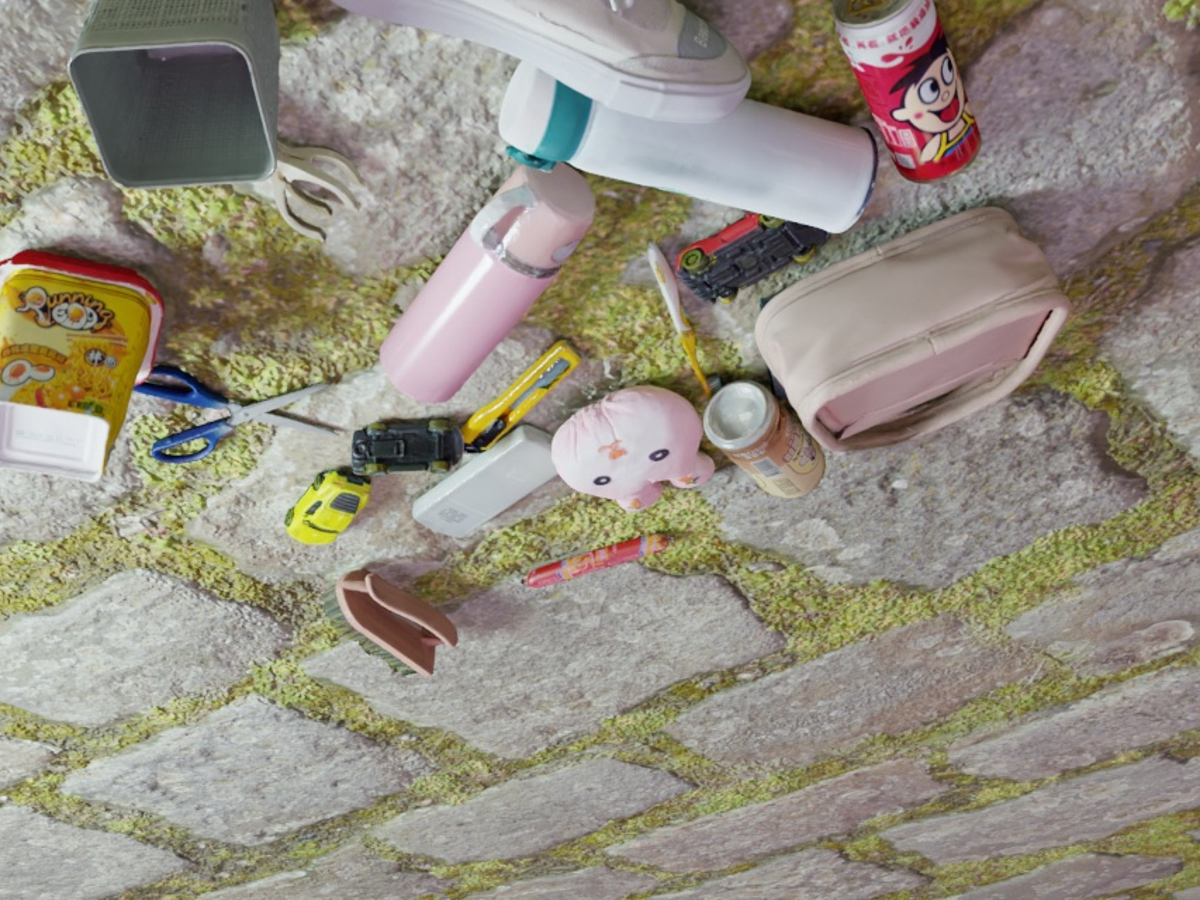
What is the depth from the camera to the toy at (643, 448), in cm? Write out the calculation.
Opposite edges: (558, 475), (699, 414)
Actual size across the line of sight ~ 12.4 cm
Apparent size = sqrt((699 - 558)**2 + (475 - 414)**2) = 154 px
Focal length ~ 1290 px
Distance = focal length * actual size / apparent size = 1290 * 12.4 / 154 = 103.9 cm
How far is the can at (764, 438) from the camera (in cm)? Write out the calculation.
Opposite edges: (714, 394), (817, 486)
Actual size across the line of sight ~ 10.8 cm
Apparent size = sqrt((817 - 714)**2 + (486 - 394)**2) = 138 px
Distance = focal length * actual size / apparent size = 1290 * 10.8 / 138 = 101.0 cm
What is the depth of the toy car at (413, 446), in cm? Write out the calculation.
Opposite edges: (351, 449), (463, 443)
Actual size across the line of sight ~ 8.9 cm
Apparent size = sqrt((463 - 351)**2 + (449 - 443)**2) = 112 px
Distance = focal length * actual size / apparent size = 1290 * 8.9 / 112 = 102.5 cm
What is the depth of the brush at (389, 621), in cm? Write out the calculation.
Opposite edges: (345, 573), (455, 646)
Actual size across the line of sight ~ 12.4 cm
Apparent size = sqrt((455 - 345)**2 + (646 - 573)**2) = 132 px
Distance = focal length * actual size / apparent size = 1290 * 12.4 / 132 = 121.2 cm
